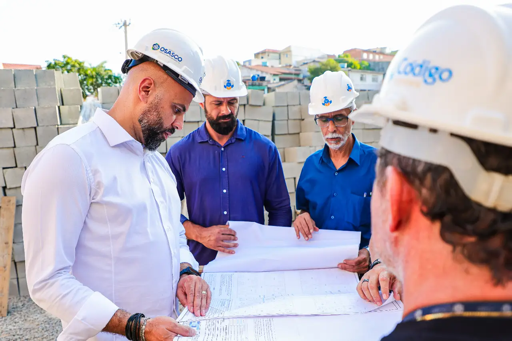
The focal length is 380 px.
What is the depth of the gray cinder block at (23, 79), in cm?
591.0
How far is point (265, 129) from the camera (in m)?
7.20
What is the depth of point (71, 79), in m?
6.44
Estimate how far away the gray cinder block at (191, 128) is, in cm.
660.2
